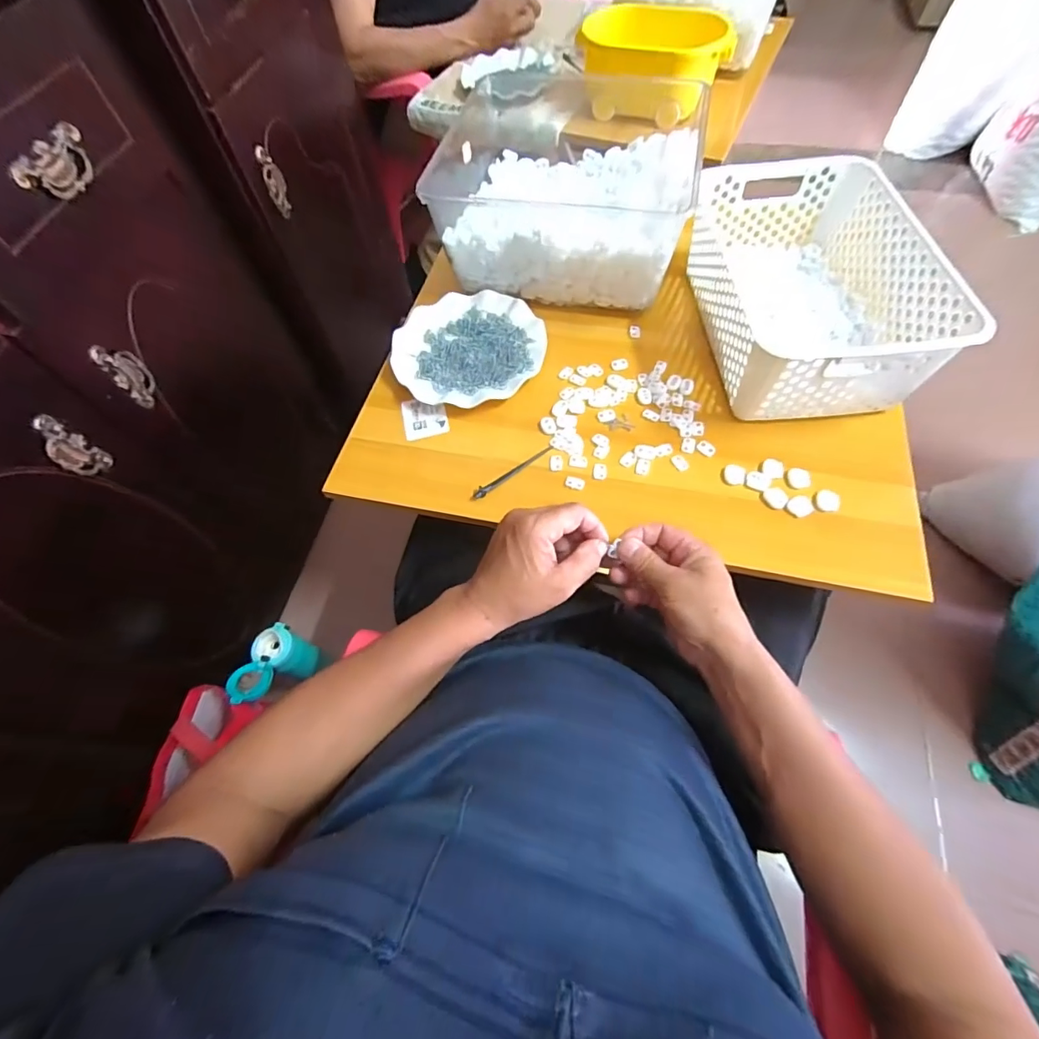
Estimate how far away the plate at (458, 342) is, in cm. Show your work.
Opposite edges: (390, 349), (546, 349)
True size ~ 19.2 cm
Apparent size = 546 - 390 = 156 px
Focal length ~ 480 px
Depth = focal length * true size / apparent size = 480 * 19.2 / 156 = 59.1 cm
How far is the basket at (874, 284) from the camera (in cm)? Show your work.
Opposite edges: (701, 319), (994, 319)
True size ~ 32.9 cm
Apparent size = 994 - 701 = 293 px
Depth = focal length * true size / apparent size = 480 * 32.9 / 293 = 53.9 cm
